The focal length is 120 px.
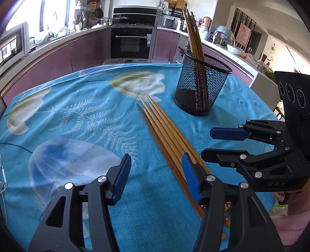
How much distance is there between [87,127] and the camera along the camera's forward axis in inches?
6.12

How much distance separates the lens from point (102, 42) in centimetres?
158.6

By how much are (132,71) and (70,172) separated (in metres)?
0.26

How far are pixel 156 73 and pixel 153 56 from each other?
2175 mm

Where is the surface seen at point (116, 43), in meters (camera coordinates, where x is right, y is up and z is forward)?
(-0.749, 1.523, 1.756)

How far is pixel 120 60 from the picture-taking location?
6.731ft

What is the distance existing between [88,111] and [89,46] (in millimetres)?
1468

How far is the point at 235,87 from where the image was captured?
1.152ft

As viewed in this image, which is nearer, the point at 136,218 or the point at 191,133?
the point at 136,218

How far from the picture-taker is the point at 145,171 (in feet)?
0.43

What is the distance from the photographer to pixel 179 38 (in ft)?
5.37

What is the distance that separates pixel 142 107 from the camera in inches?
7.91

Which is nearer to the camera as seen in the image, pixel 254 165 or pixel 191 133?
pixel 254 165

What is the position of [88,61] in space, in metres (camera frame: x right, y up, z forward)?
(-0.835, 0.785, 1.141)

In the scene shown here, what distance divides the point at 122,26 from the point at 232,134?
2.35 m

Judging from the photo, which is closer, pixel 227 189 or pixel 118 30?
pixel 227 189

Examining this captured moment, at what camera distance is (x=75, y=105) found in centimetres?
18.0
